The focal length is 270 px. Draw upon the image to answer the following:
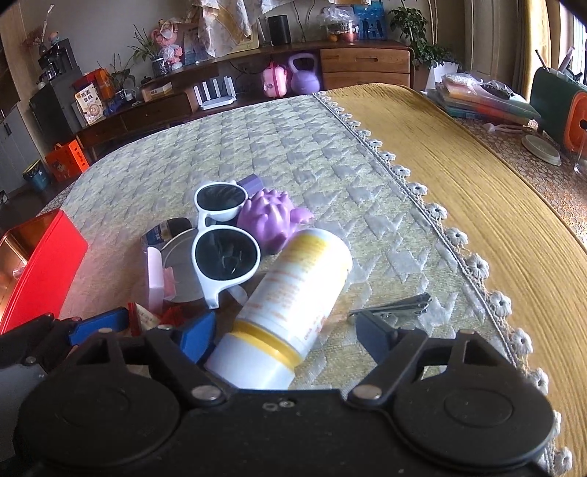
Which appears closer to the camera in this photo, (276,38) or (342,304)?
(342,304)

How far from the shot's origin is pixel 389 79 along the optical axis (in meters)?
1.212

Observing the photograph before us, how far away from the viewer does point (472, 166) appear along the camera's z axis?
0.867 ft

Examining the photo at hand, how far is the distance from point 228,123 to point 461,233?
40.3 centimetres

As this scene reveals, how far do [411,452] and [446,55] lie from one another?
1.720 meters

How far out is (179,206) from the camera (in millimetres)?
287

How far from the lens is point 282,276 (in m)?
0.149

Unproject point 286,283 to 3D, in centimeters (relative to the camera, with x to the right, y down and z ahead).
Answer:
(-0.1, 1.7, 14.6)

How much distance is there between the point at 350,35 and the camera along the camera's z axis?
1154mm

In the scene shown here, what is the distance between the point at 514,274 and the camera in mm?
165

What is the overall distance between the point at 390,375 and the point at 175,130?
0.531m

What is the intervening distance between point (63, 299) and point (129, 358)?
0.239m

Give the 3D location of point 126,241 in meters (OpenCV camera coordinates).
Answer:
(-0.178, -0.010, 0.265)

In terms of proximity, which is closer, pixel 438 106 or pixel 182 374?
pixel 182 374

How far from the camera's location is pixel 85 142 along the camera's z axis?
5.485ft

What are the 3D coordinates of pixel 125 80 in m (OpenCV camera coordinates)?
(-1.291, -1.353, 1.577)

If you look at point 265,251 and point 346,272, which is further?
point 265,251

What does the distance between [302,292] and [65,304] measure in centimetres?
25.9

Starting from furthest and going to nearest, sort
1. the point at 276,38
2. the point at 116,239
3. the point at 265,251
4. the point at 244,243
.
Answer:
the point at 276,38, the point at 116,239, the point at 265,251, the point at 244,243

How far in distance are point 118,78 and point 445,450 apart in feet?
8.149

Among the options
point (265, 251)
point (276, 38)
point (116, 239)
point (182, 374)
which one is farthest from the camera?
point (276, 38)

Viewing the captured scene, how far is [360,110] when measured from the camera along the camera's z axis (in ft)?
1.302

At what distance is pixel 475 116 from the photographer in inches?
13.91
